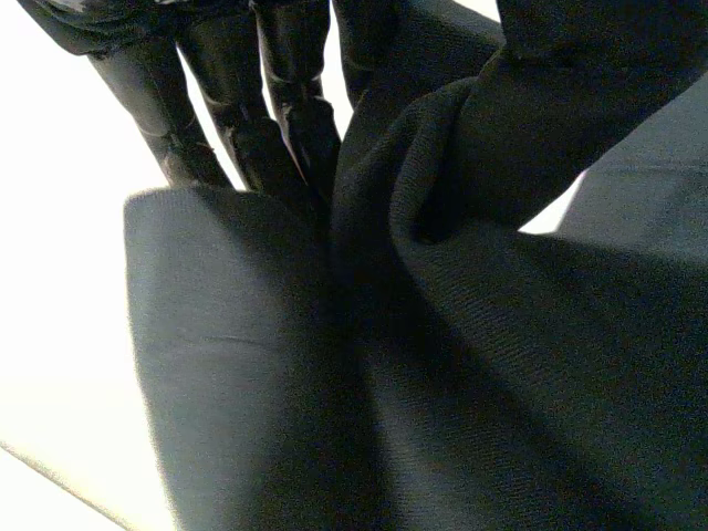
Query: From the camera, how far is the surface at (137, 166)? Roughly is fine. Spell it out.
Result: Fifty-five centimetres
Query: What distance is there between the surface at (137, 166) and the surface at (40, 428)? Roughly is fine. Spell it out.
Result: Thirty-seven centimetres
Query: How far is the surface at (114, 211) located from the surface at (139, 458)? Roughly is fine. Spell it out.
Result: Thirty-four centimetres
Query: What depth does the camera see the surface at (41, 465) at? Roughly is fine. Spell it out.
Result: Fifty-seven centimetres
Query: How far does the surface at (50, 353) lie from the point of view of this shot? Roughly is fine. Spell it out.
Result: Fifty-six centimetres
